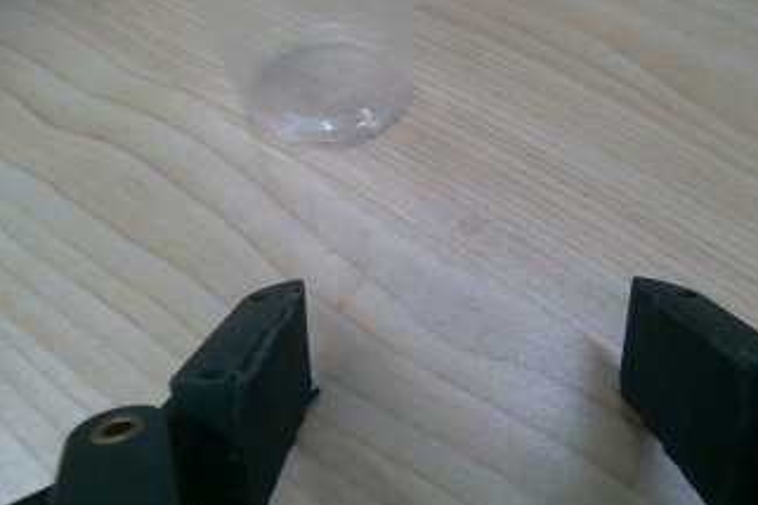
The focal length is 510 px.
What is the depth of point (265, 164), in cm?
13.9
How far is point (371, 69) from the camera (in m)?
0.13
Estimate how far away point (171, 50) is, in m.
0.16
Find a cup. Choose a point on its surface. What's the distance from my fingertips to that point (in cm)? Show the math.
Where the fingertips would meet: pixel (462, 315), depth ≈ 11.2 cm
Cup: pixel (312, 46), depth ≈ 12.2 cm
Forward = object depth - fingertip depth = 12.2 - 11.2 = 1.0 cm
Right of the fingertips ≈ -3.5 cm
Down from the fingertips ≈ -6.4 cm
Straight-line distance = √(forward² + right² + down²) = √(1.0² + (-3.5)² + (-6.4)²) = 7.4 cm
